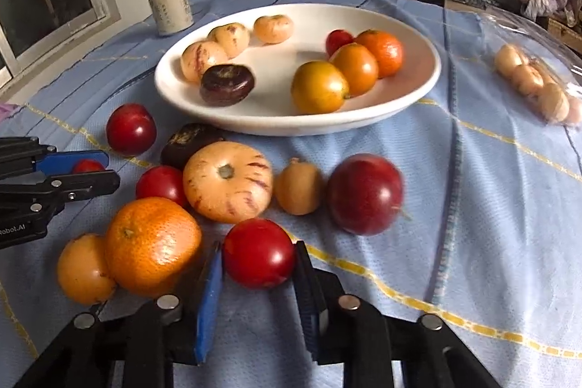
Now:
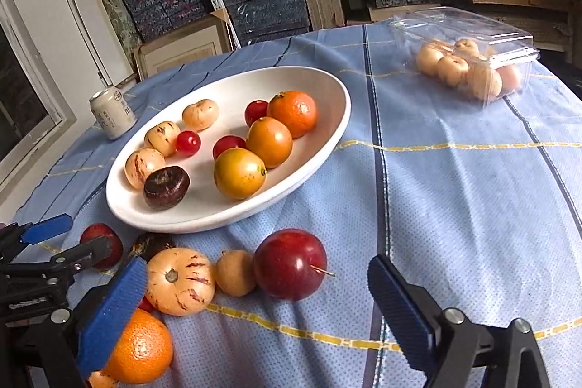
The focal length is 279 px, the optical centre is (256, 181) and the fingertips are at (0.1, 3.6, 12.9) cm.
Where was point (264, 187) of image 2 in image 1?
[340, 110]
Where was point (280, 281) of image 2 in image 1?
[364, 206]
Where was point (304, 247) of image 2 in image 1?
[392, 179]
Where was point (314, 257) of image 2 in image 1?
[397, 193]
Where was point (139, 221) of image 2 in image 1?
[190, 108]
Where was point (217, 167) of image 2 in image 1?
[298, 73]
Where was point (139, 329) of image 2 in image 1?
[173, 225]
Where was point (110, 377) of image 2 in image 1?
[112, 280]
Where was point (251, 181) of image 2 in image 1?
[331, 99]
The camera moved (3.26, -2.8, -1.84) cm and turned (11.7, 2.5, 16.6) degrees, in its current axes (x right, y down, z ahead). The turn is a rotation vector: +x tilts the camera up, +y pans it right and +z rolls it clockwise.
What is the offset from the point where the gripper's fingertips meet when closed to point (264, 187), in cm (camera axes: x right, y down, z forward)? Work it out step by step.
Same point in image 1: (340, 110)
Lens distortion: small
Corrected for the turn = (340, 110) rotated by (-11.7, -2.5, -16.6) degrees = (310, 150)
Disparity in x = 310 - 264 = 46 px
Pixels from centre = 310 - 256 = 54 px
Depth = (focal length · move right - pixels from centre · move ahead) / disparity = (279 · 3.26 - 54 · (-1.84)) / 46 = (909.54 - (-99.36)) / 46 = 1008.9 / 46 = 21.9 cm
Right of the camera = (x - centre x) · depth / focal length = (264 - 256) · 21.9 / 279 = 0.6 cm
Down from the camera = (y - centre y) · depth / focal length = (187 - 181) · 21.9 / 279 = 0.5 cm
Offset = (right, down, depth) - fingertips = (0.6, 0.5, 21.9) - (0.1, 3.6, 12.9) = (0.5, -3.1, 9.0) cm
Between the fingers? no
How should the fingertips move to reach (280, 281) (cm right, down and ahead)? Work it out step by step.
Same point in image 1: (364, 206)
Lens distortion: small
Corrected for the turn = (364, 206) rotated by (-11.7, -2.5, -16.6) degrees = (364, 232)
Disparity in x = 364 - 280 = 84 px
Pixels from centre = 364 - 256 = 108 px
Depth = (focal length · move right - pixels from centre · move ahead) / disparity = (279 · 3.26 - 108 · (-1.84)) / 84 = (909.54 - (-198.72)) / 84 = 1108.26 / 84 = 13.2 cm
Right of the camera ≈ 1.2 cm
Down from the camera ≈ 5.0 cm
Offset = (right, down, depth) - fingertips = (1.2, 5.0, 13.2) - (0.1, 3.6, 12.9) = (1.1, 1.4, 0.3) cm
Between the fingers? maybe
